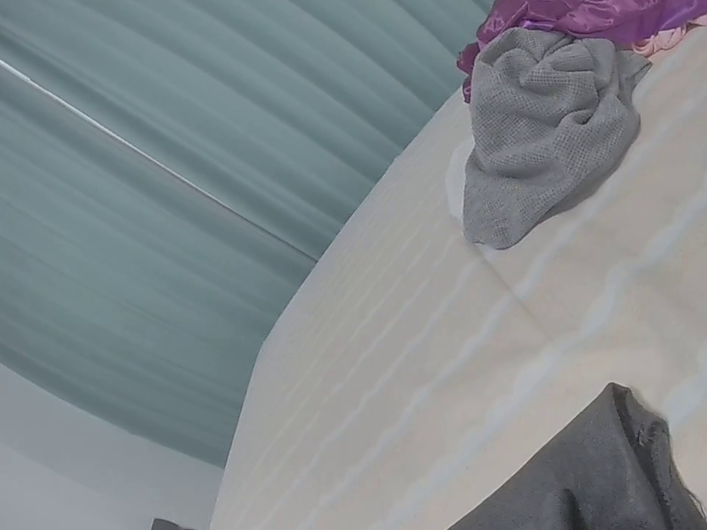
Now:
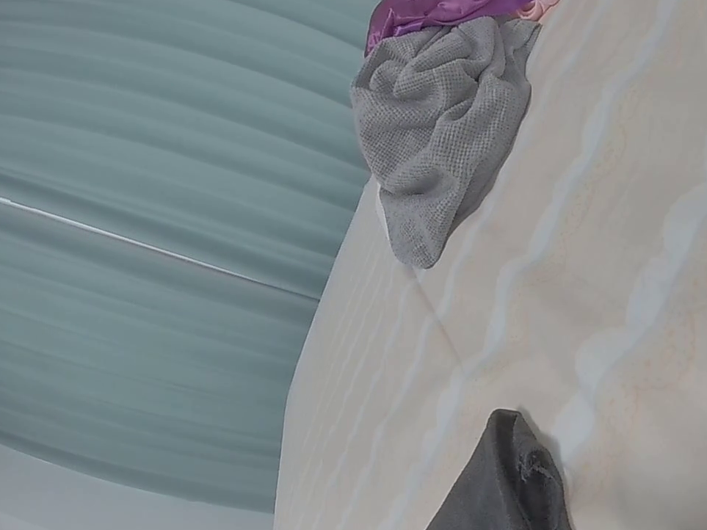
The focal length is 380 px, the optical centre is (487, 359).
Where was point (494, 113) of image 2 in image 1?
[614, 129]
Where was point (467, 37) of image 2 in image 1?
[591, 53]
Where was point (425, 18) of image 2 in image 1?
[556, 22]
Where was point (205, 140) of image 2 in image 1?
[244, 71]
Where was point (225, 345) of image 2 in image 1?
[208, 282]
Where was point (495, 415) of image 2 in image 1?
[610, 387]
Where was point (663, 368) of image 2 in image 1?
out of view
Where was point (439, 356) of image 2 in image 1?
[519, 331]
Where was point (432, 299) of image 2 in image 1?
[507, 277]
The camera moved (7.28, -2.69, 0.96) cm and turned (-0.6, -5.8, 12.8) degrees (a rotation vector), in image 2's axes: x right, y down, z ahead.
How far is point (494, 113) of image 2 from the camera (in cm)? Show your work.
Same point in image 1: (614, 129)
Lens distortion: too large to triangulate
Depth: about 22.7 cm
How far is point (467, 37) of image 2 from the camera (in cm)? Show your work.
Same point in image 1: (591, 53)
Lens distortion: too large to triangulate
Depth: about 25.7 cm
